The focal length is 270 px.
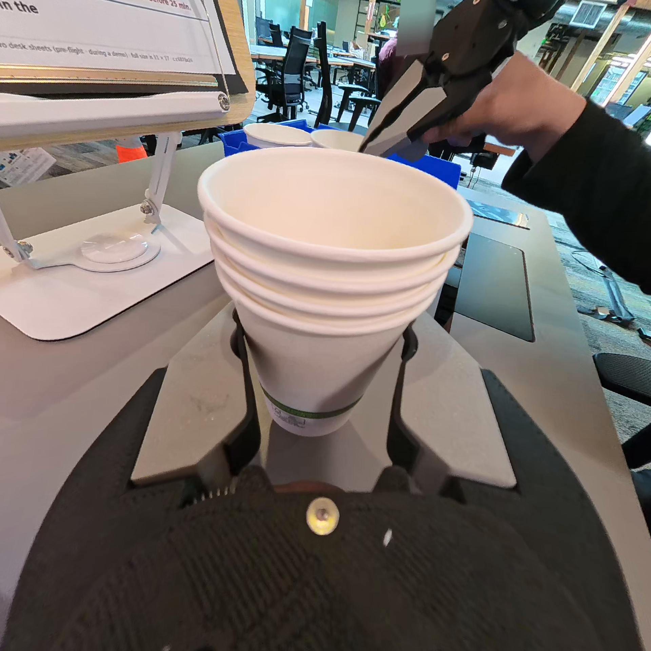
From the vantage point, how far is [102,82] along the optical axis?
0.184 m

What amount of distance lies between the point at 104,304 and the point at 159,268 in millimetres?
67

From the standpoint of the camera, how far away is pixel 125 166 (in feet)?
1.539

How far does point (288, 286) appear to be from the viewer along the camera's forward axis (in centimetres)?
7.3

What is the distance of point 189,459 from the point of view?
6.2 cm

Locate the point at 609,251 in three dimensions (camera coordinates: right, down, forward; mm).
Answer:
(326, -85, 313)

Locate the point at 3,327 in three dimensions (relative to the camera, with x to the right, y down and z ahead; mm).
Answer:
(-266, 2, 225)

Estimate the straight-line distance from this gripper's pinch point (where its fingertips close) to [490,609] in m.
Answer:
0.128

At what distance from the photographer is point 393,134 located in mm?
269

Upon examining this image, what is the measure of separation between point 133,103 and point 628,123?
172.93 inches

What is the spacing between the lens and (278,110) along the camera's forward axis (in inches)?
139.52

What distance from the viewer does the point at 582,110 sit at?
267 millimetres

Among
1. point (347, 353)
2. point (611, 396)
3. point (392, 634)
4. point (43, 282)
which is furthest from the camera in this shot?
point (611, 396)

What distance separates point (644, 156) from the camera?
26.8 centimetres

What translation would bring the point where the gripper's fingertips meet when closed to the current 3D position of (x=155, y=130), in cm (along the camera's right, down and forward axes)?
(-13.5, -14.1, 6.6)

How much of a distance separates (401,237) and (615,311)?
2.544 m

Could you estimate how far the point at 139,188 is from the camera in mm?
424

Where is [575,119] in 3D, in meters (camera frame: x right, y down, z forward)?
(0.245, -0.202, 0.269)

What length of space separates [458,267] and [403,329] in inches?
14.34

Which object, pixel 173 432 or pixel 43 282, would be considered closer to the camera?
pixel 173 432

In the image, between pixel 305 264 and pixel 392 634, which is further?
pixel 305 264

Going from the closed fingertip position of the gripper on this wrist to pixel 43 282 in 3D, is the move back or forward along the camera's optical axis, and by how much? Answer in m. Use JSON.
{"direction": "forward", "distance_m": 0.107}

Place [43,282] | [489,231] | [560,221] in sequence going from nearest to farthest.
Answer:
[43,282] → [489,231] → [560,221]

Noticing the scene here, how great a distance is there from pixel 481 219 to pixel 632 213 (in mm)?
293

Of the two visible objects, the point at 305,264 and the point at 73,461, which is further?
the point at 73,461

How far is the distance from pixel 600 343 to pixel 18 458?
2289mm

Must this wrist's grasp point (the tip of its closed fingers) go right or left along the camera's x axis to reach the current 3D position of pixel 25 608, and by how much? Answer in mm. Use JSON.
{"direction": "left", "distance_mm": 46}
